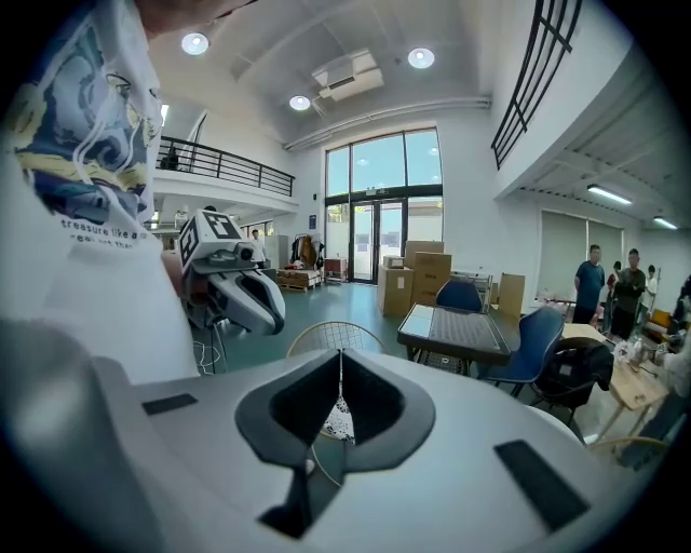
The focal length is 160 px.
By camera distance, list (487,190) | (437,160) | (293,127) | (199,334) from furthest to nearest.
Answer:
(293,127) → (437,160) → (487,190) → (199,334)

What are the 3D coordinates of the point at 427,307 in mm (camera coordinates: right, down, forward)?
(705, 286, 1275)

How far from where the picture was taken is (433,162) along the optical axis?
11.400 feet

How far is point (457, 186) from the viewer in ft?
10.222

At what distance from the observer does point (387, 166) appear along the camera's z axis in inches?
160.85

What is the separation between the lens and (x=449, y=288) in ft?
5.003

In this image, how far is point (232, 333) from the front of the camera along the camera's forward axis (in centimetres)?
196.5

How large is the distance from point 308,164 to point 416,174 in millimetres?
3599

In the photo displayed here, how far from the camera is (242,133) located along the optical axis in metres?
3.429

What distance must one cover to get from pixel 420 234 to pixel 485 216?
1628mm

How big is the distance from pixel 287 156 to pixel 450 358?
6907mm

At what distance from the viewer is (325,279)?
198.44 inches

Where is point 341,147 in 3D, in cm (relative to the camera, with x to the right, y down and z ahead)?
(-4.7, -415.1, 461.6)

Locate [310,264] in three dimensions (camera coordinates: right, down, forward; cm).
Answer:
(-102.0, -28.9, 502.1)

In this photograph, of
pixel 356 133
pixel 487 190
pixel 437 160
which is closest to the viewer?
pixel 487 190

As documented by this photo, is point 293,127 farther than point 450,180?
Yes

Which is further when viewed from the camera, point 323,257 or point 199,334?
point 323,257

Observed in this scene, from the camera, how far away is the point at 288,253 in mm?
5903

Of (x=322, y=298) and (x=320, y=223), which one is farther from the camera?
(x=320, y=223)

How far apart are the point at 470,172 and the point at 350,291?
4150 mm

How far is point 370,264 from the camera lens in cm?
471.4

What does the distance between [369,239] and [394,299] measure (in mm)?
2484

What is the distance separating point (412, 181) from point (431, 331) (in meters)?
4.266
